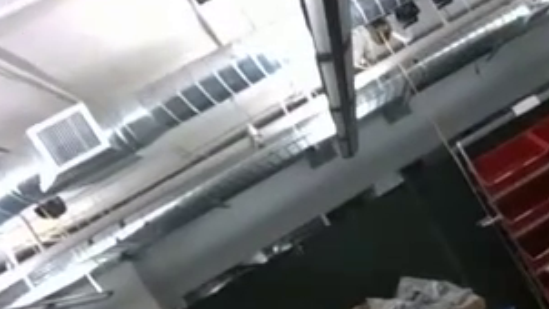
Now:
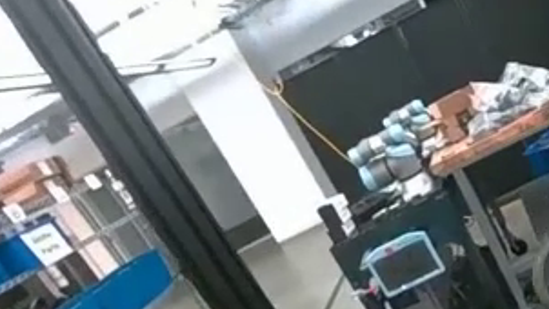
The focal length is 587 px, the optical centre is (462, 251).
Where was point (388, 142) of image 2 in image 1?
out of view
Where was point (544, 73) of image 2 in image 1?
[436, 285]
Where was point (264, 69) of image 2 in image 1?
[168, 296]
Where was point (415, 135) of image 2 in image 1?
out of view
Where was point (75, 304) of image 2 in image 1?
out of view
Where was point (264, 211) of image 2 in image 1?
out of view
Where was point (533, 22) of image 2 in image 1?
[428, 233]
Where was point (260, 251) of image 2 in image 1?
out of view
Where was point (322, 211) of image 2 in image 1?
out of view
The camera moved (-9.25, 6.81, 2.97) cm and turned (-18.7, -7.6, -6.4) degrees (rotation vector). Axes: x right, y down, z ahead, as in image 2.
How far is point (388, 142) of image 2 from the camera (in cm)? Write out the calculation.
Same point in image 1: out of view, so can't triangulate
Estimated depth ≈ 262.4 cm
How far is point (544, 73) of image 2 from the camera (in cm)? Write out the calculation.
Same point in image 1: (436, 285)
Lens distortion: small
Without the rotation = (436, 285) rotated by (18.7, 7.6, 6.4) degrees = (522, 91)
Disparity in x = 522 - 544 = -22 px
Pixels from centre = 522 - 462 = 60 px
Depth = (focal length · move right - pixels from centre · move ahead) / disparity = (587 · (-9.25) - 60 · 2.97) / (-22) = (-5429.75 - 178.2) / (-22) = -5607.95 / (-22) = 254.9 cm
